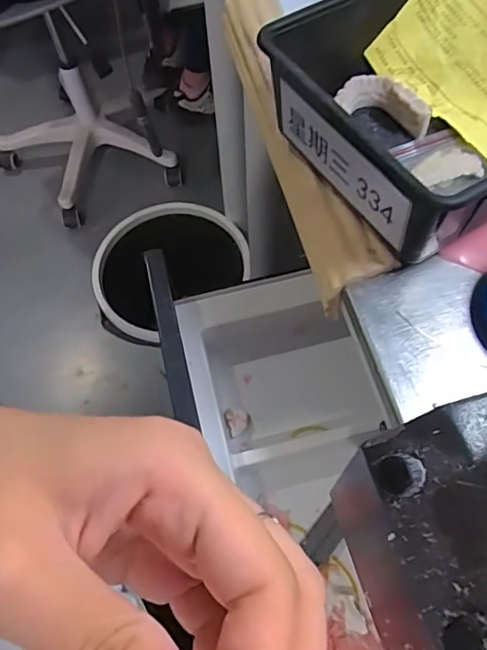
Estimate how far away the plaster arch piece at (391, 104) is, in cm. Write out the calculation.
Opposite edges: (339, 89), (430, 122)
Actual size ≈ 6.1 cm
Size in pixels = sqrt((430 - 339)^2 + (122 - 89)^2) = 97 px
Focal length ≈ 510 px
Distance = focal length * actual size / size in pixels = 510 * 6.1 / 97 = 32.1 cm
